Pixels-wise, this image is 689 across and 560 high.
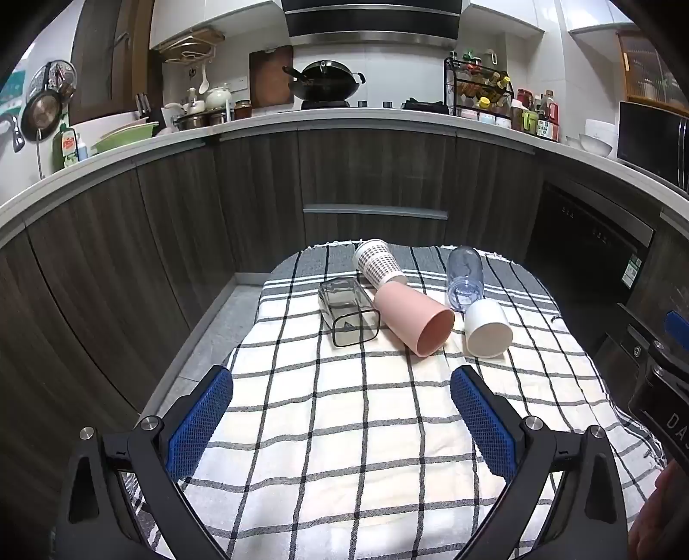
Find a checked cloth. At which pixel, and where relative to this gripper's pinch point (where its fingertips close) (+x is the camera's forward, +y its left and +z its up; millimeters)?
(344, 409), offset (148, -4, -98)

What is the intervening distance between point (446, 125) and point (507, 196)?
0.38m

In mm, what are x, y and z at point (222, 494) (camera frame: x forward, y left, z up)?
(185, 117, -199)

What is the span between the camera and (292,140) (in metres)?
0.88

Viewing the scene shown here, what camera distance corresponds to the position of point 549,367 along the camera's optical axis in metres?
0.30

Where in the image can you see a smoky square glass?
(348, 315)

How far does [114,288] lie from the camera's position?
0.53 metres

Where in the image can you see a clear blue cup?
(464,278)

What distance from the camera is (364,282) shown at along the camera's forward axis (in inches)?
19.27

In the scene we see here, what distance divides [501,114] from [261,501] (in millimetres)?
1554

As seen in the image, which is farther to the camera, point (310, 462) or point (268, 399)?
point (268, 399)

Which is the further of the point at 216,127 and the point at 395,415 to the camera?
the point at 216,127

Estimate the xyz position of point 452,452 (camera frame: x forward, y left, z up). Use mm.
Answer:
(223, -117, -168)

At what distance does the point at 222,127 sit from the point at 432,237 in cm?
98.1

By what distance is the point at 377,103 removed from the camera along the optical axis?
3.880 ft

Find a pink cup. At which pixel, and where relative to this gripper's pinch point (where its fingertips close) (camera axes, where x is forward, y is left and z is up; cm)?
(414, 320), offset (18.5, -9.0, 0.0)

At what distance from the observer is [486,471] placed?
0.20 metres

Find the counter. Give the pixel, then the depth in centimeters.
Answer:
(344, 116), 78.8 centimeters

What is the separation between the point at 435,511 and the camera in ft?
0.57

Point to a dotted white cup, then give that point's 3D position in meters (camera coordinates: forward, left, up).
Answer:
[379, 263], at (0.439, -0.064, 0.048)

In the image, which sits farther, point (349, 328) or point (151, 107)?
point (151, 107)

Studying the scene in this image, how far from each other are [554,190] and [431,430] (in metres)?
1.00

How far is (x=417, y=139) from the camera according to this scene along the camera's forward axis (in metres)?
0.82
